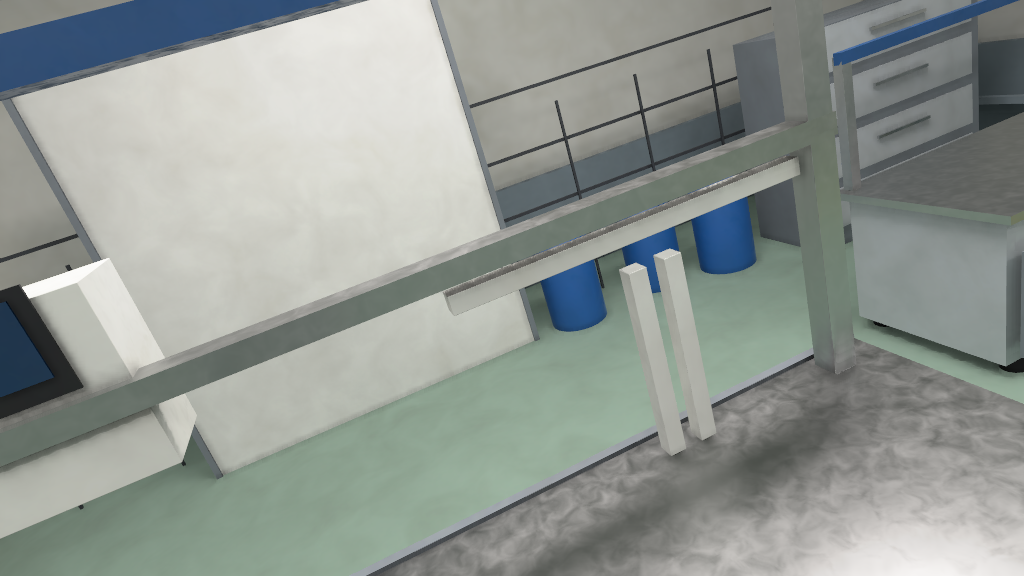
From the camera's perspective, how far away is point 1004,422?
4.790 ft

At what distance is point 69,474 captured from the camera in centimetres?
120.4

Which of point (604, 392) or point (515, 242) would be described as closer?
point (515, 242)

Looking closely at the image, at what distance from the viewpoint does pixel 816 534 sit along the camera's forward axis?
1325mm

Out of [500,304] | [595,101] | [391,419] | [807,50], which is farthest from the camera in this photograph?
[595,101]

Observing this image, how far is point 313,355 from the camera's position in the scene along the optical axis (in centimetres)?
411.4

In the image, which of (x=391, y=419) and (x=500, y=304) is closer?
(x=391, y=419)

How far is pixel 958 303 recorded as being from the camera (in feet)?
9.594

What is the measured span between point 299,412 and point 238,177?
1.619m

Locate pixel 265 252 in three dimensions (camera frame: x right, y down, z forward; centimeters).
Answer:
(-156.2, -22.5, 384.7)

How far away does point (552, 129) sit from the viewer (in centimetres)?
547.3

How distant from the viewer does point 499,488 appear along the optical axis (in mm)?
3177

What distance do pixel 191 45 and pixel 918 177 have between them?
3403 mm

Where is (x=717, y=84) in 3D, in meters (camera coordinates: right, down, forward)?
(1.720, -1.704, 5.084)

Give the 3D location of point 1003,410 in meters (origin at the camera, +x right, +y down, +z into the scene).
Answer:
(1.210, 0.302, 1.495)

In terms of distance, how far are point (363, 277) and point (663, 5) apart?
12.251 ft

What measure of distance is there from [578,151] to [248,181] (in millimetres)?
2987

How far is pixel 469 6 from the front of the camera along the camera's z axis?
16.313 feet

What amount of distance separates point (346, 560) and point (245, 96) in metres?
2.659

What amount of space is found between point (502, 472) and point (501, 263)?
2.199 m

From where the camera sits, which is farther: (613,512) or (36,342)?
(613,512)

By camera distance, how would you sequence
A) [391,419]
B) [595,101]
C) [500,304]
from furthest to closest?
[595,101]
[500,304]
[391,419]

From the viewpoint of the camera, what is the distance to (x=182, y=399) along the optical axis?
1415 mm
